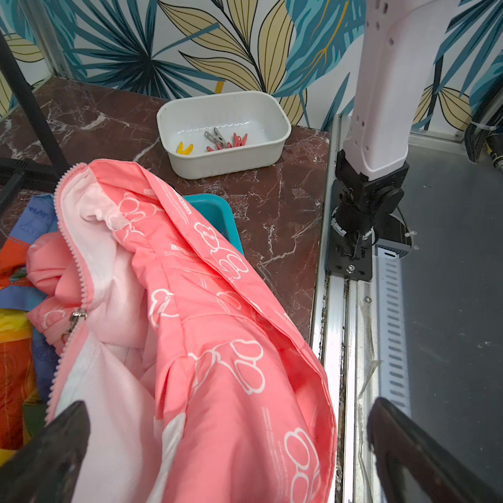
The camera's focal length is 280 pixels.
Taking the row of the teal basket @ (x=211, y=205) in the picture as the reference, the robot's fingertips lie below it.
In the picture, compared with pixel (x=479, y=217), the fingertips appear lower.
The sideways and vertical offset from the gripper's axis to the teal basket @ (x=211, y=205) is 2.4 centimetres left and 3.3 centimetres down.
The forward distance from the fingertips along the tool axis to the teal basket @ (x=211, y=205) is 30.5 centimetres.
